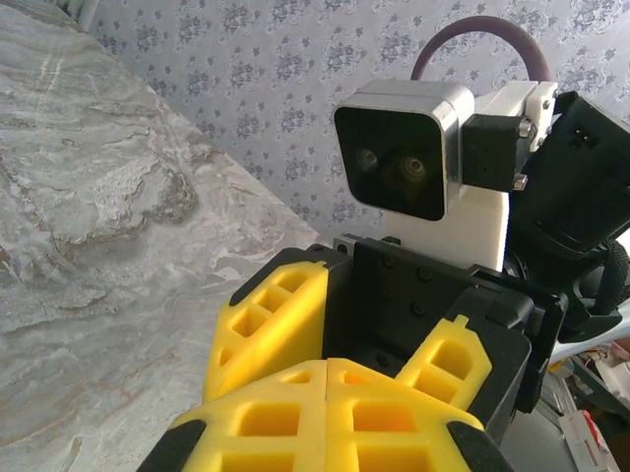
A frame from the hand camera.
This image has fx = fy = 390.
- distance camera point (459,102)
(in m) Number only.
= 0.113
- distance camera point (590,199)
(in m) Number only.
= 0.146
- distance camera point (418,457)
(in m) Number only.
= 0.058
- distance camera point (193,341)
(in m) Number only.
= 0.369
- distance camera point (54,114)
(in m) Number only.
= 0.445
- distance camera point (234,54)
(in m) Number only.
= 0.627
- Can you estimate how far point (54,114) is from point (193,341) (m)? Number only.
= 0.315
- Is point (31,342) nearer than 0.2 meters to the camera or not? True or false?
= False.
